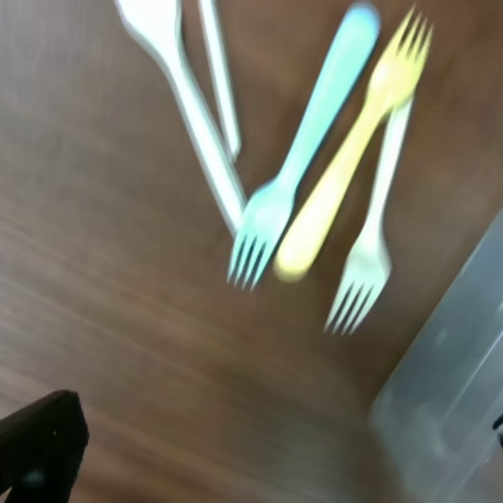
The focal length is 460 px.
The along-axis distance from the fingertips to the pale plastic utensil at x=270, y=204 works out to 6.5 inches.
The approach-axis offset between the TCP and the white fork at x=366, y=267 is 6.6 inches.
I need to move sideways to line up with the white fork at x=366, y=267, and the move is 1.5 inches to the right.
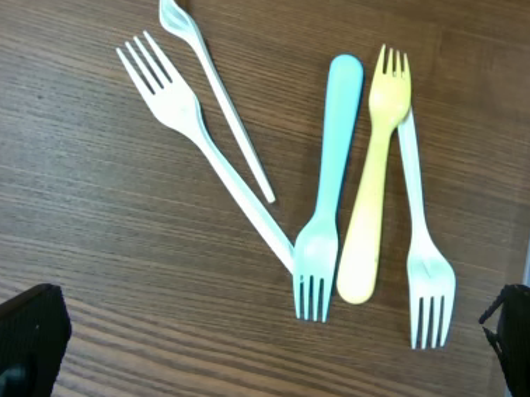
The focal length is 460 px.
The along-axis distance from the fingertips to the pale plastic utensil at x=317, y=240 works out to 5.5 inches.
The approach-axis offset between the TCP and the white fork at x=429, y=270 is 5.3 inches.
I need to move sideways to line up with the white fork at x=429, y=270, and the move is 3.3 inches to the right.
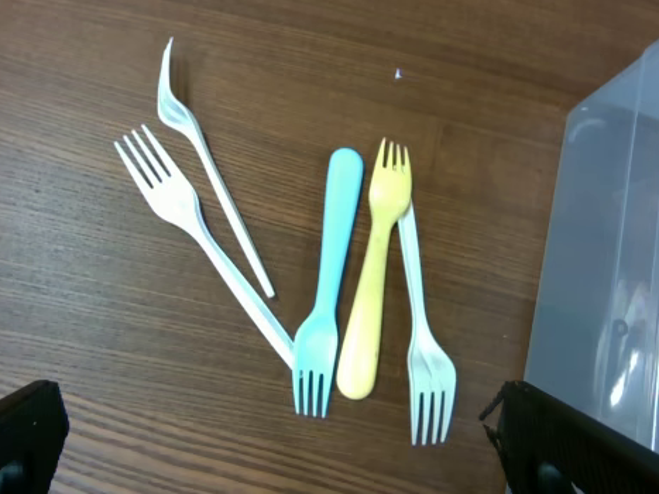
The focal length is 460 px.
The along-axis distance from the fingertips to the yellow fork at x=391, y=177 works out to 7.9 inches.
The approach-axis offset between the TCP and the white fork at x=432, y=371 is 5.2 inches.
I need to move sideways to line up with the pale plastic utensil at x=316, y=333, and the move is 0.7 inches to the right.
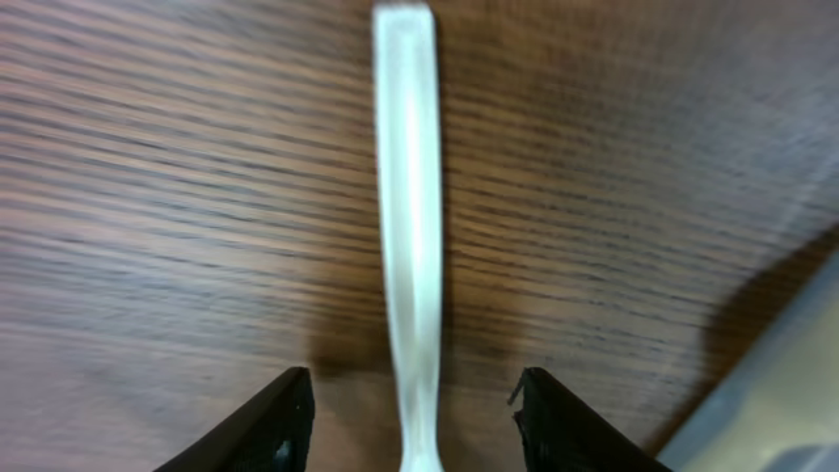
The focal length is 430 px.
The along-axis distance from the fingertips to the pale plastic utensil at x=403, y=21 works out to 0.2 inches.
